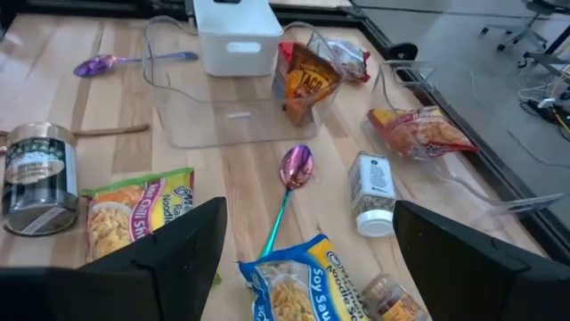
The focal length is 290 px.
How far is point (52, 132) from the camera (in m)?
0.314
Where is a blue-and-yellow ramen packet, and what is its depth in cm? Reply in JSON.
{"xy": [299, 283], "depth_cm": 25.4}
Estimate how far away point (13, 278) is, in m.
0.034
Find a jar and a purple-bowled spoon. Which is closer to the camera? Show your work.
Jar: pixel (372, 195), depth ≈ 34.4 cm
Purple-bowled spoon: pixel (95, 66), depth ≈ 46.3 cm
Compare the depths: 34.4 < 46.3
Closer to the camera: jar
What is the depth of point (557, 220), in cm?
39.5
